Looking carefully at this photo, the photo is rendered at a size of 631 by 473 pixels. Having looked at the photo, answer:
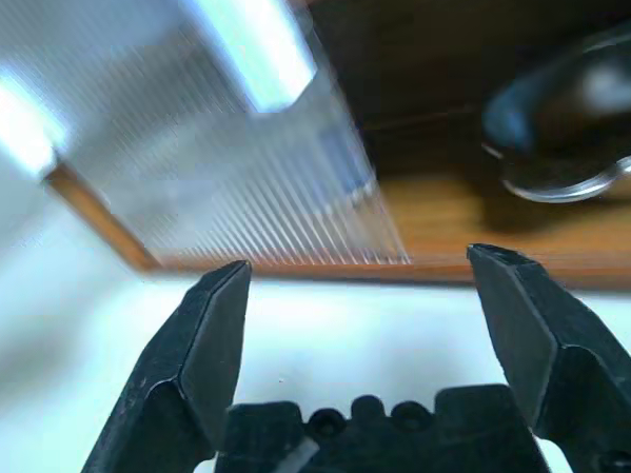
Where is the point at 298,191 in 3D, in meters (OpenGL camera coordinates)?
(-0.010, 0.026, -0.235)

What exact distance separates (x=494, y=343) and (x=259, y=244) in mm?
204

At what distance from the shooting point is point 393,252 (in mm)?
229

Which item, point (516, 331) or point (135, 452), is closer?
point (135, 452)

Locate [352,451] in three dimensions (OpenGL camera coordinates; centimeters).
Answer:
(0.5, -3.2, -6.1)

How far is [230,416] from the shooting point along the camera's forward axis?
0.06m

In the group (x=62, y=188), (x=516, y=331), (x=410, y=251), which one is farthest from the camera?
(x=62, y=188)

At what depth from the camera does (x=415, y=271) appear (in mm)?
216

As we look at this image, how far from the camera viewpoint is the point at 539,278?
0.08 m

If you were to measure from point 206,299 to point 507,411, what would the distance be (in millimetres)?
57

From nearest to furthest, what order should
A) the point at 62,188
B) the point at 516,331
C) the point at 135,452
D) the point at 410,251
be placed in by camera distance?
the point at 135,452, the point at 516,331, the point at 410,251, the point at 62,188

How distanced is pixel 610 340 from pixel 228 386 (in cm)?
6.9

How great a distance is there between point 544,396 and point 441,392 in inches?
0.76

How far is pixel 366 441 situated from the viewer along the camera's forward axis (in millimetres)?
62

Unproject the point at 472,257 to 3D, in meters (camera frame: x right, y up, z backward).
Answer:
(0.041, -0.005, -0.108)

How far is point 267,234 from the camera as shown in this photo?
271mm

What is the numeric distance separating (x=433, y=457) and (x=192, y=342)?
42 mm

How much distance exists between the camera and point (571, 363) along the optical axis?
6.7 cm

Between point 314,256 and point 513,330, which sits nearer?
point 513,330

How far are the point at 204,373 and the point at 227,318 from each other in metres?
0.02

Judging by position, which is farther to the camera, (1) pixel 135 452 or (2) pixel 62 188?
(2) pixel 62 188

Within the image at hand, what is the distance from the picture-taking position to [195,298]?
3.29 inches

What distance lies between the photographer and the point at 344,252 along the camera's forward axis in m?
0.24
